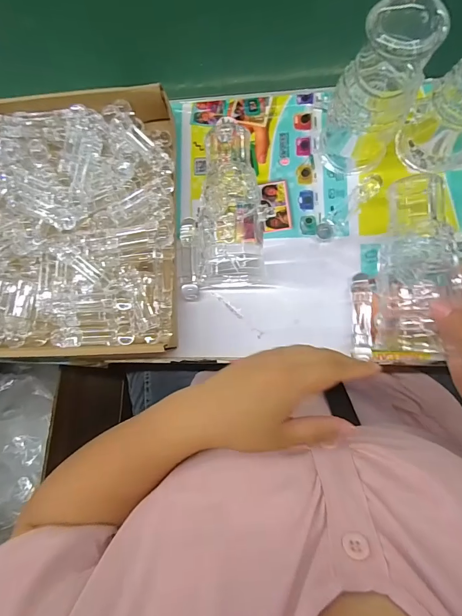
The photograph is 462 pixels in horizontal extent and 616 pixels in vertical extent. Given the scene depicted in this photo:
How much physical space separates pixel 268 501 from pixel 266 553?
3.2cm

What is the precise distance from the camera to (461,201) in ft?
1.317

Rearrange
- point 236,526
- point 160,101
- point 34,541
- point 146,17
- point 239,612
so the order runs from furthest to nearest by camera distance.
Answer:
point 146,17, point 160,101, point 34,541, point 236,526, point 239,612

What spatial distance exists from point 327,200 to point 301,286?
109 mm

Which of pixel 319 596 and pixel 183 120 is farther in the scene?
pixel 183 120

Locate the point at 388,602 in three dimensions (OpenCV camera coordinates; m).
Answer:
(0.083, 0.155, 0.191)

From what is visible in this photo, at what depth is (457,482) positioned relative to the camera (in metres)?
0.256

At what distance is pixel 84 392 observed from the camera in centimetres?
60.6

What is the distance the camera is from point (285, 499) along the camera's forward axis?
0.238 metres

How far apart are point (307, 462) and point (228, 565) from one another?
0.090m

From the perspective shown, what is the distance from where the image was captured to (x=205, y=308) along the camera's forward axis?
418 millimetres

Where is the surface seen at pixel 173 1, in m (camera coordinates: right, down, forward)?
(-0.122, -0.647, 0.703)

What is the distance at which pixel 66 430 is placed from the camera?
570 millimetres

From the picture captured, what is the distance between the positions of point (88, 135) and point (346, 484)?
426 mm

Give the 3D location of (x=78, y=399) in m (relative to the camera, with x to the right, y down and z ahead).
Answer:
(-0.264, 0.156, 0.593)

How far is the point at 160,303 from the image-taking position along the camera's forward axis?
38.0 cm

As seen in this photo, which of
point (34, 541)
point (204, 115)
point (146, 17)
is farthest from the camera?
point (146, 17)

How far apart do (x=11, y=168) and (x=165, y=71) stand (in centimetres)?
59.7

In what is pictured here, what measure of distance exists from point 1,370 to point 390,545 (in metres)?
0.697

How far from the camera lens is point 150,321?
39.2 cm

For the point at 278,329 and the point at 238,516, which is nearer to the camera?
the point at 238,516

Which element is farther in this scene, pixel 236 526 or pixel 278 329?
pixel 278 329

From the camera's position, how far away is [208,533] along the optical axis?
8.85 inches
